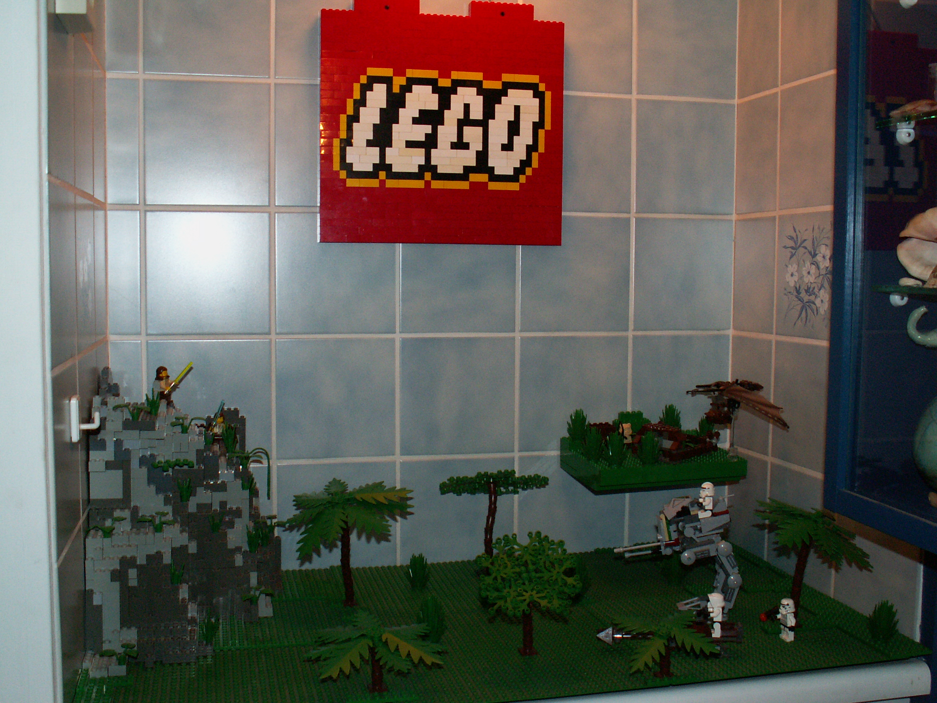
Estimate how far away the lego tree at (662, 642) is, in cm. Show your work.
Edge pixels: (632, 657), (719, 650)
Real size ≈ 8.0 cm
Size in the image = √((719 - 632)² + (657 - 650)²) = 87 px
Focal length ≈ 1050 px
Distance from the camera = focal length × real size / size in the image = 1050 × 8.0 / 87 = 96.6 cm
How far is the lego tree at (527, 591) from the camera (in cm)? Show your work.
Edge pixels: (539, 531), (523, 655)
Real size ≈ 12.2 cm
Size in the image = √((539 - 523)² + (655 - 531)²) = 125 px
Distance from the camera = focal length × real size / size in the image = 1050 × 12.2 / 125 = 102.5 cm
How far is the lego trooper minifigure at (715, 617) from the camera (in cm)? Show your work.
Edge pixels: (717, 592), (712, 637)
Real size ≈ 4.3 cm
Size in the image = √((717 - 712)² + (637 - 592)²) = 45 px
Distance from the camera = focal length × real size / size in the image = 1050 × 4.3 / 45 = 100.3 cm
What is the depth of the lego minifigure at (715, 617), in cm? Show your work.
Edge pixels: (717, 592), (712, 637)
Real size ≈ 4.3 cm
Size in the image = √((717 - 712)² + (637 - 592)²) = 45 px
Distance from the camera = focal length × real size / size in the image = 1050 × 4.3 / 45 = 100.3 cm
